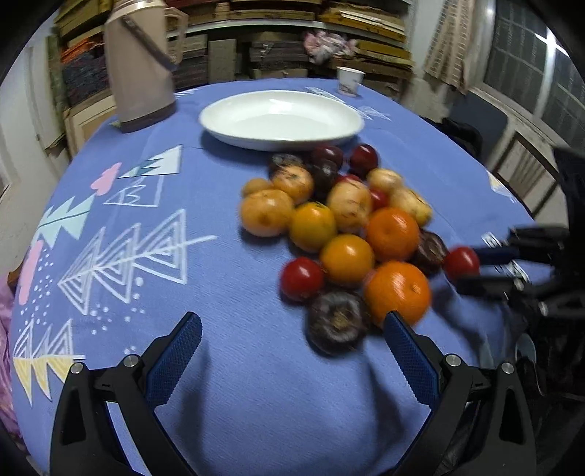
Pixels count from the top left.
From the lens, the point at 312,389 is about 12.1 centimetres away.
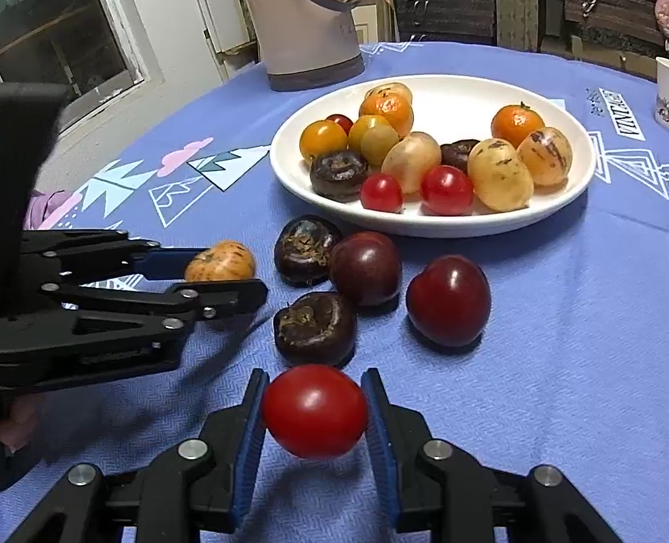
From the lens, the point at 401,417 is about 9.1 centimetres away.
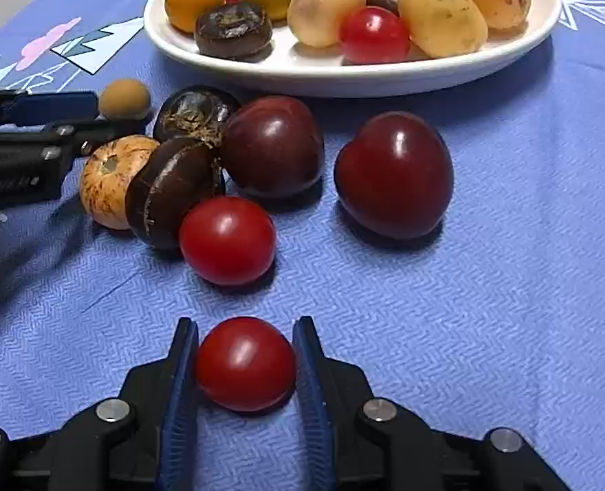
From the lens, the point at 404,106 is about 18.6 centimetres away.
